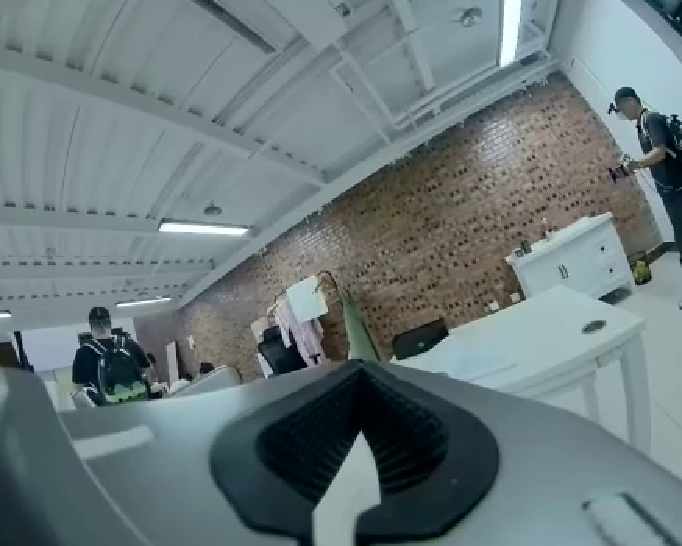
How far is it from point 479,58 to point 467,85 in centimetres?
43.4

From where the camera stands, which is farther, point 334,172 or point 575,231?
point 334,172

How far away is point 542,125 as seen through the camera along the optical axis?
68.38 inches

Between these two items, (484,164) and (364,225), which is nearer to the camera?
(484,164)

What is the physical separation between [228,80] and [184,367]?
718.1cm

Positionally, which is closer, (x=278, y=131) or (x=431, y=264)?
(x=278, y=131)

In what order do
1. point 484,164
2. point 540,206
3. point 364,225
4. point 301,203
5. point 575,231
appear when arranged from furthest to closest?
point 301,203 → point 364,225 → point 484,164 → point 540,206 → point 575,231

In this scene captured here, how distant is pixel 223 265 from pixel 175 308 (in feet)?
8.392

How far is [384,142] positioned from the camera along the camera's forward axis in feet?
8.881

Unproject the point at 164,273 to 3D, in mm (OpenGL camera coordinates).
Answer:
(-3389, -86, -4031)

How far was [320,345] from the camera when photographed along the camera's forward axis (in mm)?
3091

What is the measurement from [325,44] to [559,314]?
183.9 centimetres

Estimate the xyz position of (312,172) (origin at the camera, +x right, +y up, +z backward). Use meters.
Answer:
(-0.392, 1.335, -2.958)

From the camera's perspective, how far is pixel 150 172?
6.277 feet

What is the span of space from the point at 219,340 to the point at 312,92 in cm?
496.3

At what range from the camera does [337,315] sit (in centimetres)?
324.2

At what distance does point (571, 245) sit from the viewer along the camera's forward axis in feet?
4.802

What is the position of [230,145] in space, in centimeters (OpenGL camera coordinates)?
(-102.4, 111.8, -185.4)

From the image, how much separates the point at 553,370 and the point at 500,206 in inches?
91.71

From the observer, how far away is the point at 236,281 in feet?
14.166

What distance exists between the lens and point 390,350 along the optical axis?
2916mm

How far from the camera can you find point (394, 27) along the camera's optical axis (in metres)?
1.278

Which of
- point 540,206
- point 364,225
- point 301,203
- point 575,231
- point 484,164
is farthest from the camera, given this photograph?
point 301,203
